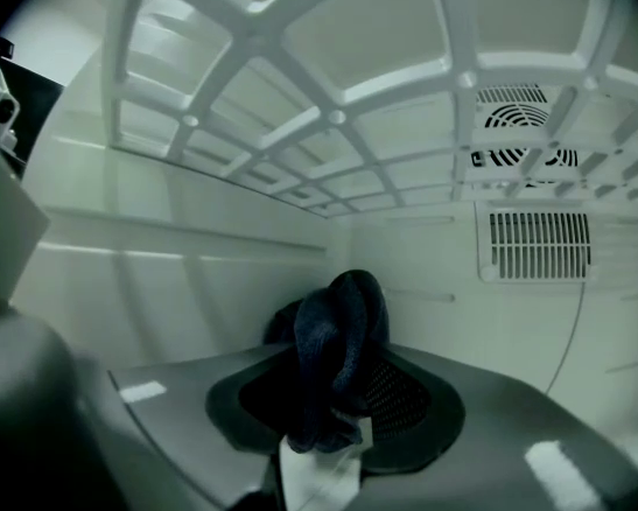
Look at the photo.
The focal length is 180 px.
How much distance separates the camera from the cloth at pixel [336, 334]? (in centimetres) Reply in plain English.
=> The camera is 8.5 centimeters from the cloth at pixel [336, 334].
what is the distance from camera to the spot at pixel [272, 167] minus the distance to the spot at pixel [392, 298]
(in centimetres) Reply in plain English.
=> My estimate is -3.0 centimeters.
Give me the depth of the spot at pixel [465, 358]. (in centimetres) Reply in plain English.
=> It's roughly 9.6 centimeters from the lens.
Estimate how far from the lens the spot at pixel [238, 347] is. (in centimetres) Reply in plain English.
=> I'd say 9.1 centimeters.
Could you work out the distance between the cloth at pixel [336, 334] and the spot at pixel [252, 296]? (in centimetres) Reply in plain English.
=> approx 5.2 centimeters
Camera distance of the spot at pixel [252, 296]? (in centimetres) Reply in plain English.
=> Around 10.0 centimeters.
